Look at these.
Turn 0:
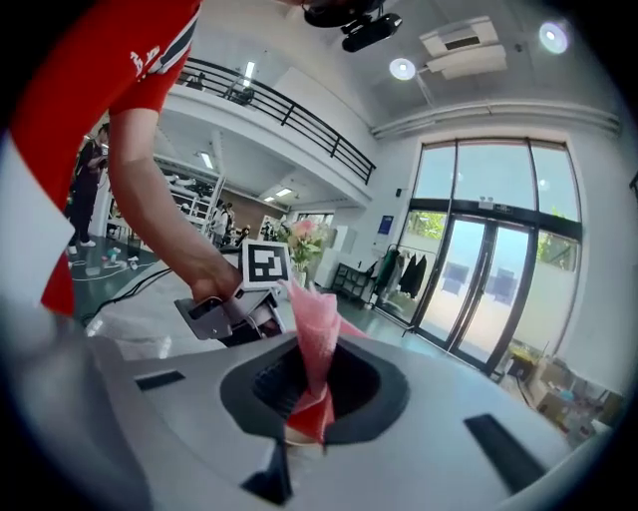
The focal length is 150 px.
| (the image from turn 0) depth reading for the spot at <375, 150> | 3.67 m. |
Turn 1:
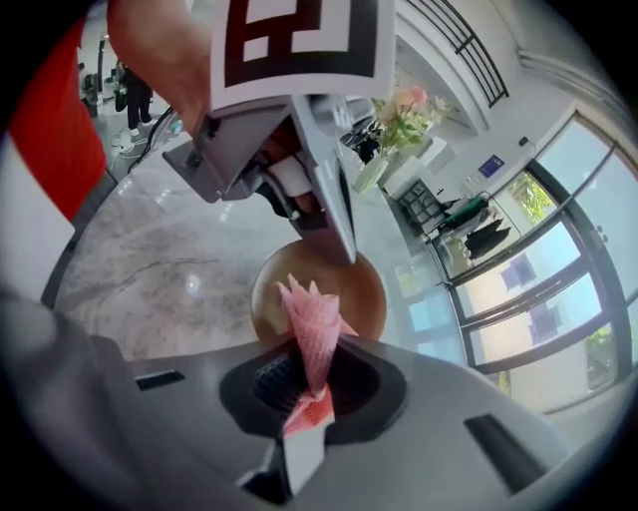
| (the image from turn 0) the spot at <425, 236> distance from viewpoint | 2.61 m. |
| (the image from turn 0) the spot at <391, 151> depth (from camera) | 3.33 m. |
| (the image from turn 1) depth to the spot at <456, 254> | 2.17 m. |
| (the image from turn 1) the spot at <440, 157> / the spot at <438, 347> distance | 3.36 m. |
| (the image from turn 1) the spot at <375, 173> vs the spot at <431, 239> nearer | The spot at <375, 173>. |
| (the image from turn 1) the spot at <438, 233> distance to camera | 2.44 m. |
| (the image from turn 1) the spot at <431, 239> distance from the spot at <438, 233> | 0.21 m. |
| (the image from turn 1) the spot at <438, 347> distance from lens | 1.38 m. |
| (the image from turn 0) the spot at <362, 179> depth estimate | 3.69 m. |
